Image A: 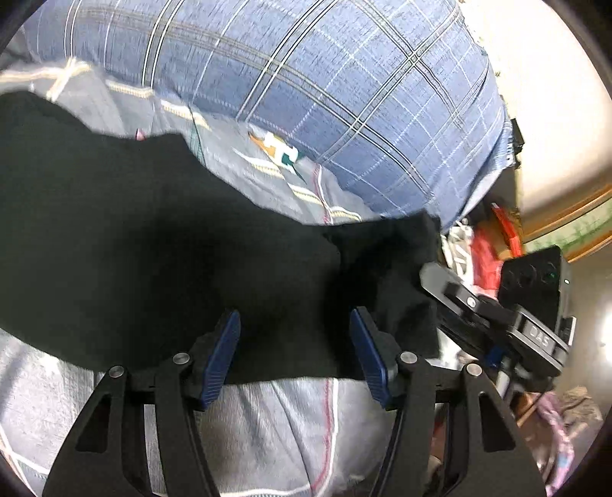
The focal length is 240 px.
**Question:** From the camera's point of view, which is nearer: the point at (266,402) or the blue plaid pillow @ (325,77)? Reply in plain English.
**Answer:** The point at (266,402) is nearer.

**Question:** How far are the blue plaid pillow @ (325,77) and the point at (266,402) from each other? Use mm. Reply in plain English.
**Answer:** Somewhere around 375 millimeters.

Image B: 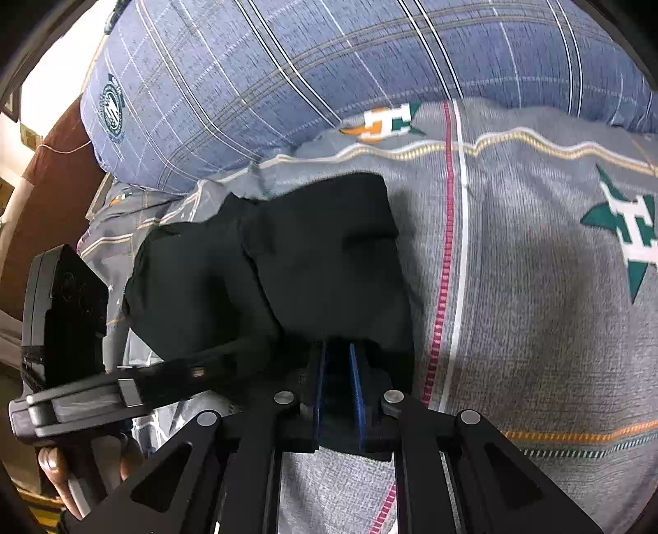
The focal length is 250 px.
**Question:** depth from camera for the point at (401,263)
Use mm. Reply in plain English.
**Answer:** Roughly 153 millimeters.

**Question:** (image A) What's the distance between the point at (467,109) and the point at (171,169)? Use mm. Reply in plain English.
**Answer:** Approximately 522 millimeters.

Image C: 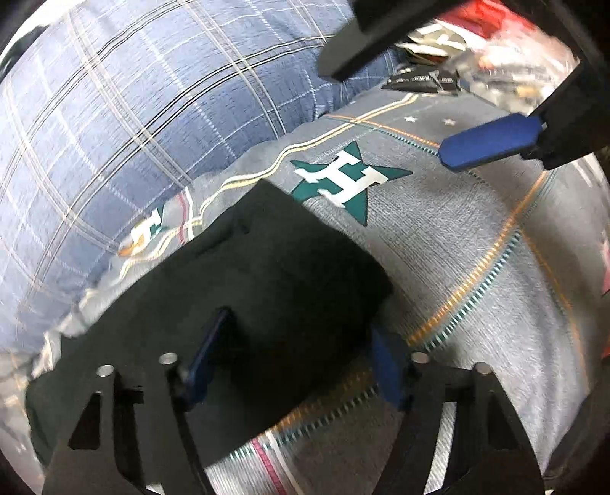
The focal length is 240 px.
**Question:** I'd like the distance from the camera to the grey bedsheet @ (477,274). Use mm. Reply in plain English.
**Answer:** Estimated at 108 millimeters.

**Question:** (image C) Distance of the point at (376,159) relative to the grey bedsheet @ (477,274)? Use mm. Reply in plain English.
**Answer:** Looks like 127 millimeters.

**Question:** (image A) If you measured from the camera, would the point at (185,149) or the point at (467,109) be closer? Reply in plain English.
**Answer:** It looks like the point at (185,149) is nearer.

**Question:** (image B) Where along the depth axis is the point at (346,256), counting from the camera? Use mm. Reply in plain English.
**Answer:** 140 millimeters or so.

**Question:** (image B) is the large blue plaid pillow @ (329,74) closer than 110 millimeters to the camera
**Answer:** No

